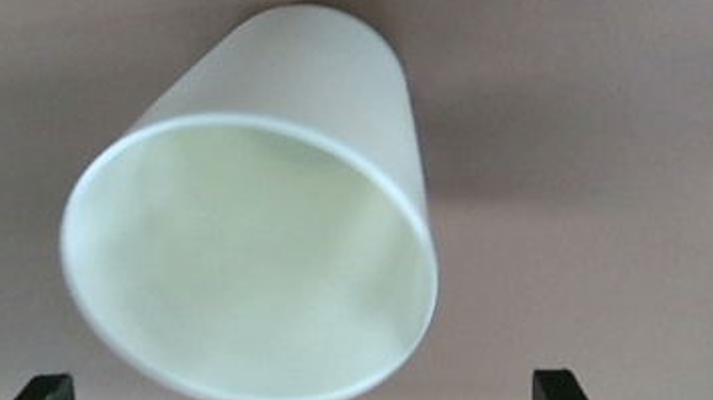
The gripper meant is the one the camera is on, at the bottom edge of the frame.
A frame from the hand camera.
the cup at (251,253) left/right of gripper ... left
